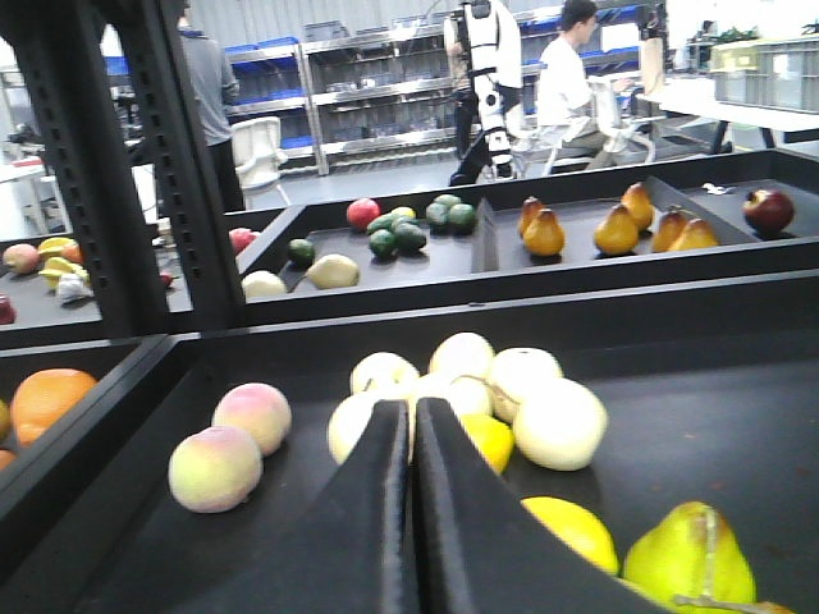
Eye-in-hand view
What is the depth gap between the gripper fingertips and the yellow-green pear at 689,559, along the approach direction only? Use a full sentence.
Only counting the approach direction, the yellow-green pear at 689,559 is forward of the fingertip plane by 7.6 in.
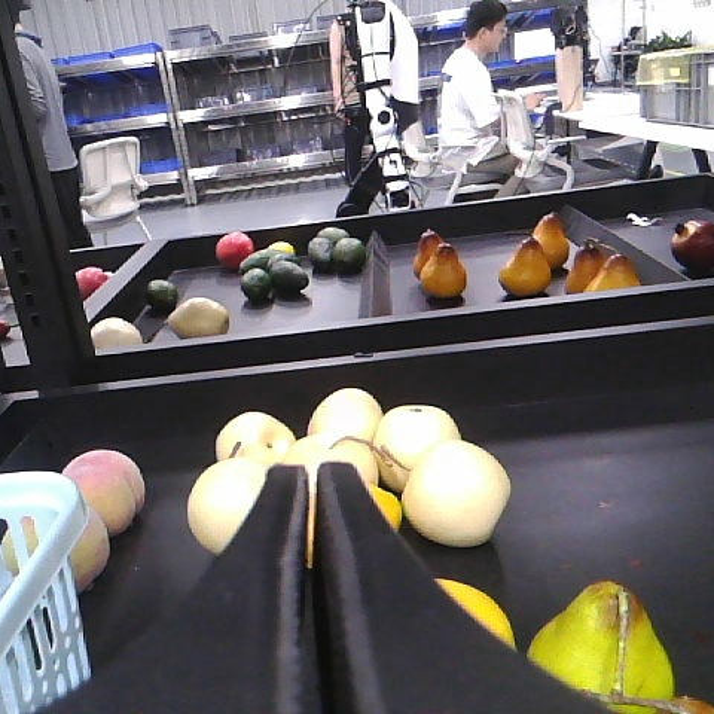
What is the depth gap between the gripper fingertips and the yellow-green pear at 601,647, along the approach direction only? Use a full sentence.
Only counting the approach direction, the yellow-green pear at 601,647 is forward of the fingertip plane by 7.7 in.
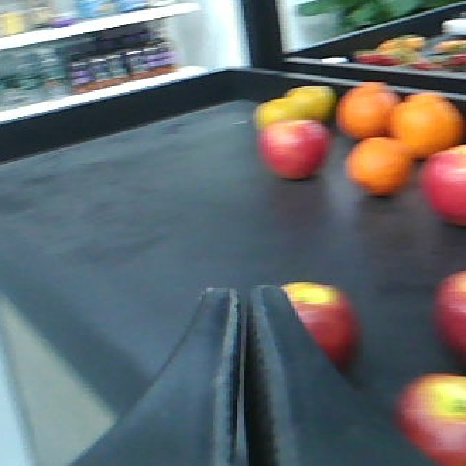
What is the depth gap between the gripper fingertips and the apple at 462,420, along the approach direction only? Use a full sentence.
Only counting the approach direction, the apple at 462,420 is forward of the fingertip plane by 8.8 in.
